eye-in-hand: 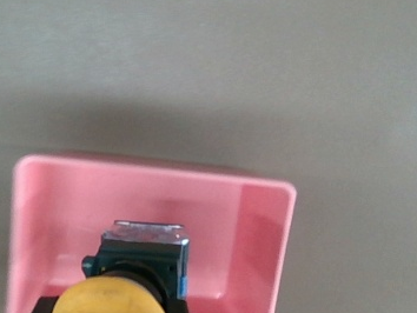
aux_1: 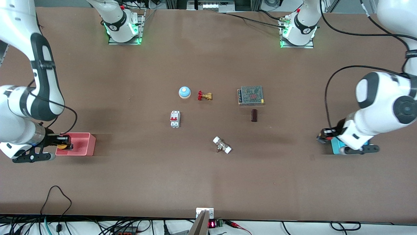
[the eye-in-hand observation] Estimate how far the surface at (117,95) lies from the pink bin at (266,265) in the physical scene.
Estimated: 13.8 centimeters.
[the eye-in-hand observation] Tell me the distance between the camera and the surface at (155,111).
Maybe 29.3 centimeters.
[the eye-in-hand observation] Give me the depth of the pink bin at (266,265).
Looks like 26.8 centimeters.
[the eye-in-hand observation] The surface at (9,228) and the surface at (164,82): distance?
14.0 centimeters
